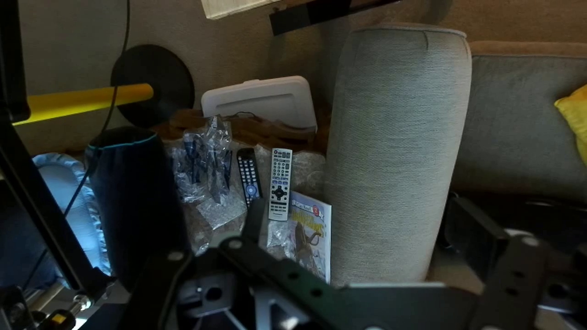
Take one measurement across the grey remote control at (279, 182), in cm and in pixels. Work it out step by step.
Physical span ≈ 19.7 cm
Opposite edges: (277, 221), (282, 148)
Span in the image = √((282 − 277)² + (221 − 148)²) = 73 px
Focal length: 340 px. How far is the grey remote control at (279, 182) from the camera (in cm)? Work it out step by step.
Distance = focal length × physical span / span in the image = 340 × 19.7 / 73 = 91.8 cm
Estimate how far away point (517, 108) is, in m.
0.846
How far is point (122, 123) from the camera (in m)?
1.482
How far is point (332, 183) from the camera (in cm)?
76.4
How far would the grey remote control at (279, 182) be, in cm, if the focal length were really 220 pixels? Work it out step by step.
Distance = focal length × physical span / span in the image = 220 × 19.7 / 73 = 59.4 cm
